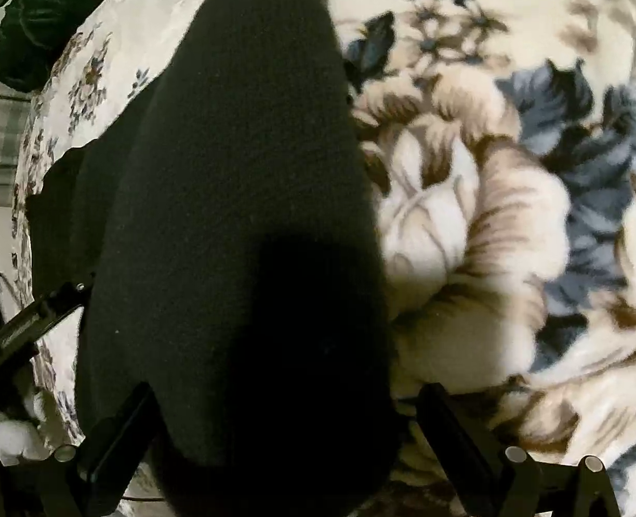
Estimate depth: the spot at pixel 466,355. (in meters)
Roughly 0.122 meters from the viewpoint.

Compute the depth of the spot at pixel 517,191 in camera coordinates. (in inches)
Maybe 4.4 inches.

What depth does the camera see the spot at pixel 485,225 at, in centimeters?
About 12.0 centimeters.

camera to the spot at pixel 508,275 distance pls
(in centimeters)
Close to 11.4 centimeters.

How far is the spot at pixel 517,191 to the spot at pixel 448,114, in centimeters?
Roughly 4.5 centimeters.

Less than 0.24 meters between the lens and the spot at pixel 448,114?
yep

